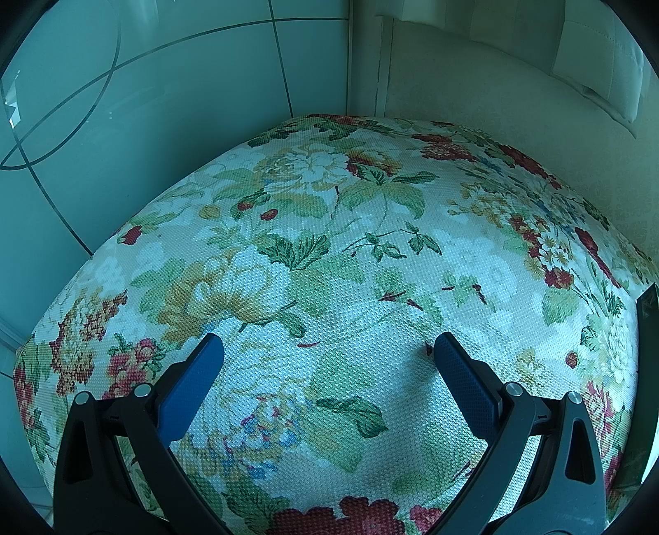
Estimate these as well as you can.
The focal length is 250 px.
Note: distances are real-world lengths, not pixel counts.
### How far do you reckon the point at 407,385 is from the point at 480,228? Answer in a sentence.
The direct distance between the point at 407,385 and the point at 480,228 works out to 12.4 centimeters.

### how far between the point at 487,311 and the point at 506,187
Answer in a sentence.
In the real scene, the point at 487,311 and the point at 506,187 are separated by 17.0 centimeters, point to point.

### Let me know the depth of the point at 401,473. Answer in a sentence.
The estimated depth of the point at 401,473 from the camera is 7.7 centimeters.

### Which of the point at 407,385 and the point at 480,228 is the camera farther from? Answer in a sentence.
Of the two, the point at 407,385 and the point at 480,228, the farther is the point at 480,228.

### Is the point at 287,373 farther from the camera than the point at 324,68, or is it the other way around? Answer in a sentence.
Comparing the point at 324,68 and the point at 287,373, the more distant object is the point at 324,68.

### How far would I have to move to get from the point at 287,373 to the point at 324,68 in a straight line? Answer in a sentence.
The distance of the point at 287,373 from the point at 324,68 is about 45.2 centimeters.

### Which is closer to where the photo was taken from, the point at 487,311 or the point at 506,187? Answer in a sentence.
In the depth comparison of the point at 487,311 and the point at 506,187, the closer one is the point at 487,311.

